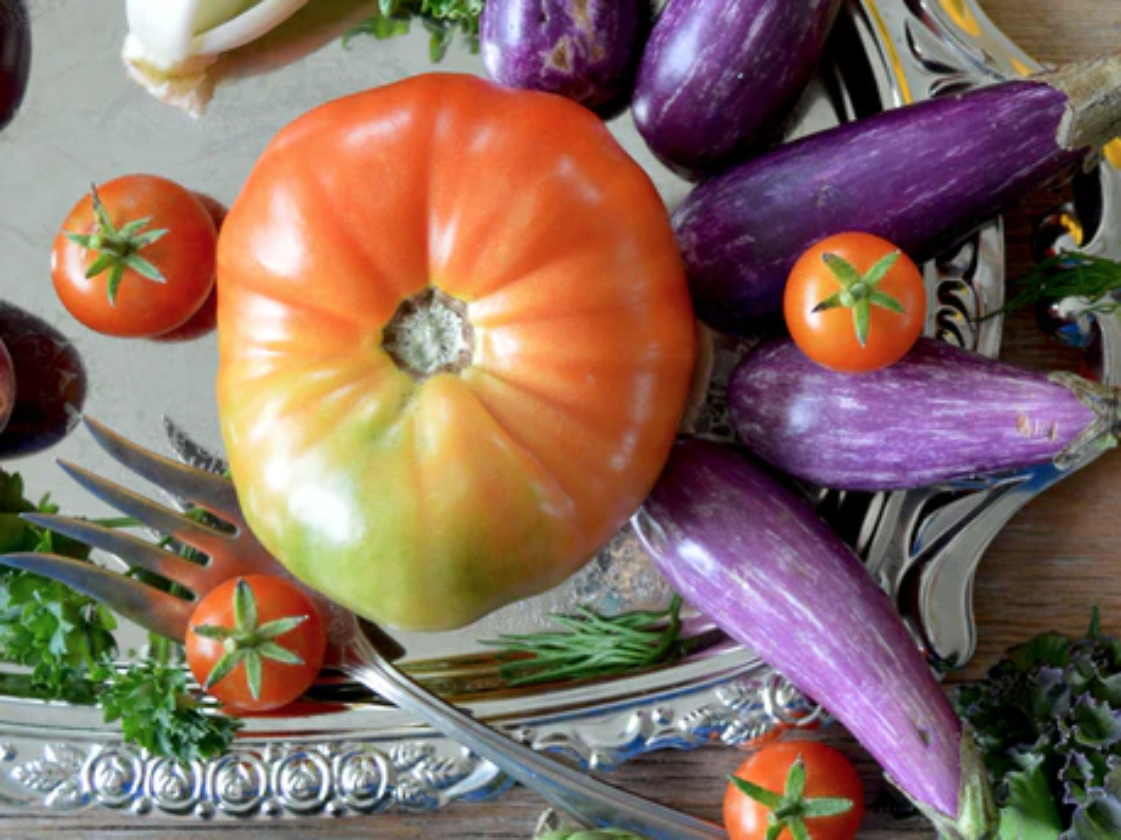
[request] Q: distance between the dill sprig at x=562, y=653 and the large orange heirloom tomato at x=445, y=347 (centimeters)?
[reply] approximately 8.3 centimeters
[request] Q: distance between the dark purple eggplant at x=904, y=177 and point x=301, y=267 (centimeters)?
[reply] approximately 10.8 centimeters
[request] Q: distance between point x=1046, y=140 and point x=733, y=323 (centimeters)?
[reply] approximately 6.7 centimeters
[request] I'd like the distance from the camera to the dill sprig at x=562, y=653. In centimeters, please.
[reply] approximately 48.4 centimeters
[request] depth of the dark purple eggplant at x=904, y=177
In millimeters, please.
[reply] approximately 462 millimeters
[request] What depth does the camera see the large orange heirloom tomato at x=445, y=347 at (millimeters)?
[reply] approximately 427 millimeters
